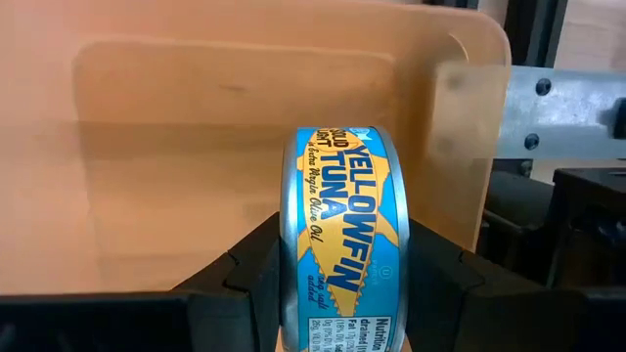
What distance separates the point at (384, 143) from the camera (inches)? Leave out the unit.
3.8
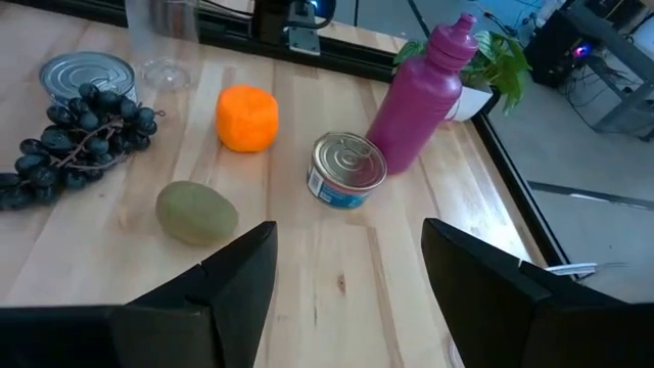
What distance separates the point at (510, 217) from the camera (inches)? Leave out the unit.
17.7
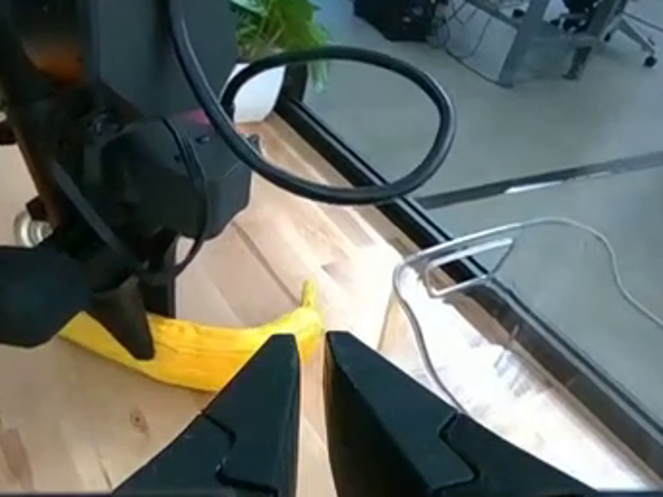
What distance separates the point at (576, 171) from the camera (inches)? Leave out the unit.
108.2
